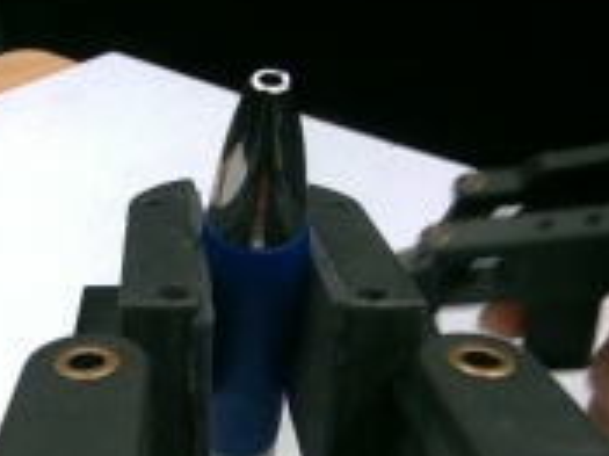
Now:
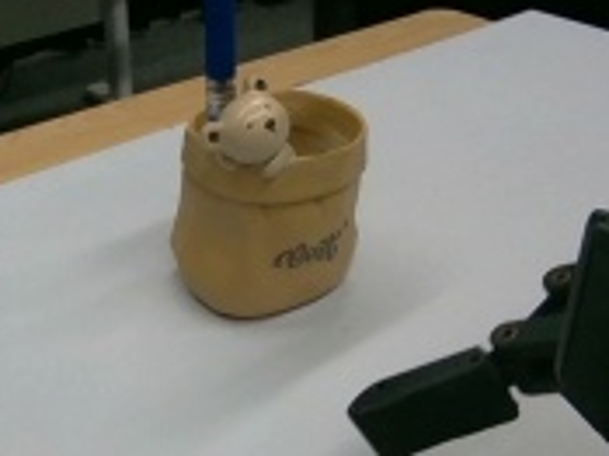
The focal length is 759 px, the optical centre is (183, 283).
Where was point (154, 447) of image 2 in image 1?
out of view
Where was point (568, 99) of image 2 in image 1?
[127, 158]
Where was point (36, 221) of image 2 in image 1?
out of view
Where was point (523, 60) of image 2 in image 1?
[91, 112]
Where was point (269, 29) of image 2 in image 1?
out of view
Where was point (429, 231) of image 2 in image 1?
out of view
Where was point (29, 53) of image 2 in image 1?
out of view
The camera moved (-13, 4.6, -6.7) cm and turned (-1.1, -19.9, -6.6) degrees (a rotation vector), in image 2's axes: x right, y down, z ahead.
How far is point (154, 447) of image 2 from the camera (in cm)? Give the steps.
In image 1: out of view, so can't triangulate
Depth ~ 28.3 cm
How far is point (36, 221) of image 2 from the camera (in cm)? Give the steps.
In image 1: out of view, so can't triangulate
Depth ~ 41.2 cm
